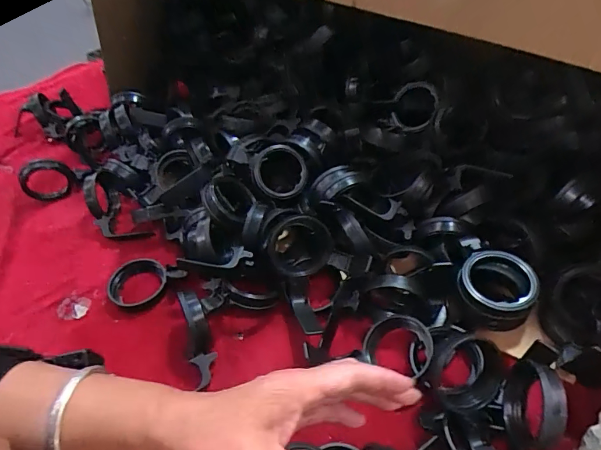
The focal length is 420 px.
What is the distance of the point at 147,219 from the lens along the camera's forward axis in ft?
1.95

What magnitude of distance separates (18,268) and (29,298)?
64 mm

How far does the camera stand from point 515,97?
0.51 meters

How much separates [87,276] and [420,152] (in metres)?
0.47

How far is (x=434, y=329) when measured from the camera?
453 mm

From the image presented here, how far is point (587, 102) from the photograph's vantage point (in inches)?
19.06

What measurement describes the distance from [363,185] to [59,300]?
0.42m

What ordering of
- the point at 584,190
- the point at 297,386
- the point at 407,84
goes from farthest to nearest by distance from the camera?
the point at 407,84, the point at 584,190, the point at 297,386

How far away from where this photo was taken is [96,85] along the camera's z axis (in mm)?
1160

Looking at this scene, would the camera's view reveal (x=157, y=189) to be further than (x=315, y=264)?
Yes

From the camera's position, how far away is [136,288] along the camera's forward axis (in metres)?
0.57

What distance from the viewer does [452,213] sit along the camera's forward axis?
0.47 m

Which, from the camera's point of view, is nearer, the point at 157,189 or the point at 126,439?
the point at 126,439

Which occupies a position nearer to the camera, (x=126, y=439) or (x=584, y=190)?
(x=126, y=439)

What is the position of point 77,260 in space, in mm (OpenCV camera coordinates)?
(-319, 50, 604)

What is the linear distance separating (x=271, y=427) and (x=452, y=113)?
434mm

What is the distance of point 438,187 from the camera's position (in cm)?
51.2

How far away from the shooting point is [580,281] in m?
0.43

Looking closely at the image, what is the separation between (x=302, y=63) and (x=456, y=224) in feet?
1.09

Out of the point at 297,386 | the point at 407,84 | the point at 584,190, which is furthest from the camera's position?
the point at 407,84

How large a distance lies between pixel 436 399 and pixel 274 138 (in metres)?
0.37

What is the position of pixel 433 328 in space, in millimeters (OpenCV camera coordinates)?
(143, 112, 454)

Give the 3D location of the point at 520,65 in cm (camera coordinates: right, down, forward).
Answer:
(26.4, -19.1, 50.6)
